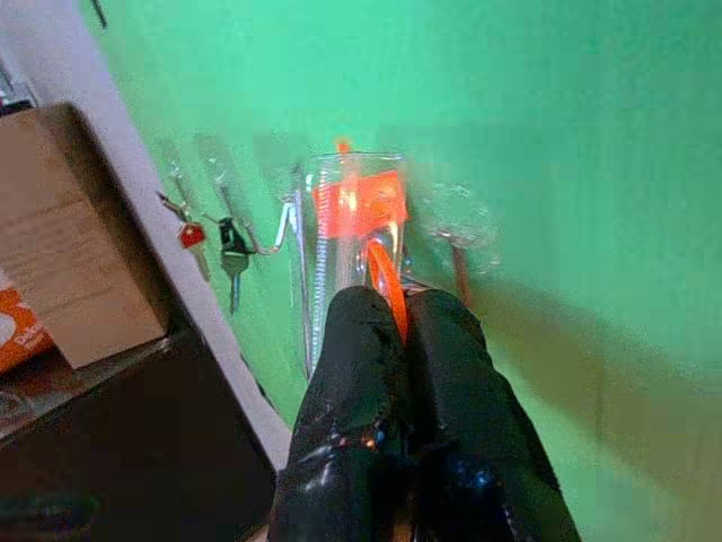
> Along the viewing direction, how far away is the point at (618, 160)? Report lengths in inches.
I'd estimate 3.3 in.
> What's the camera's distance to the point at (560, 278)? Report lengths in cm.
Depth: 10.6 cm.
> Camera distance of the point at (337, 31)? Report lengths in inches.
5.1 in.
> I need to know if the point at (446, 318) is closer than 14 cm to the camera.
Yes.
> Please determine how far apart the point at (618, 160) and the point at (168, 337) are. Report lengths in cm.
Best guess: 87.1 cm.
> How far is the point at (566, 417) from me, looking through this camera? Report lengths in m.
0.127 m, roughly.
